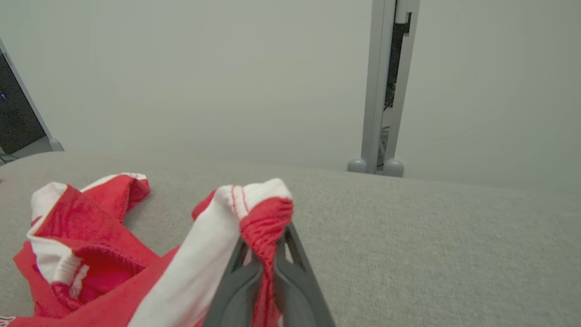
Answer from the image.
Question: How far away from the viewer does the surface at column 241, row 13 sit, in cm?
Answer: about 57.4 cm

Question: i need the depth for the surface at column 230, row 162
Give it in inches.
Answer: about 16.0 in

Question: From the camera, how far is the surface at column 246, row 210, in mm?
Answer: about 94 mm

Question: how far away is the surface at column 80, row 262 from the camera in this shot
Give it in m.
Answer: about 0.170 m

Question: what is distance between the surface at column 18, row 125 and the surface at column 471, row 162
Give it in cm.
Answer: about 189.6 cm

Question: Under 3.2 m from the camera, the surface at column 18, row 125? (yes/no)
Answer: yes

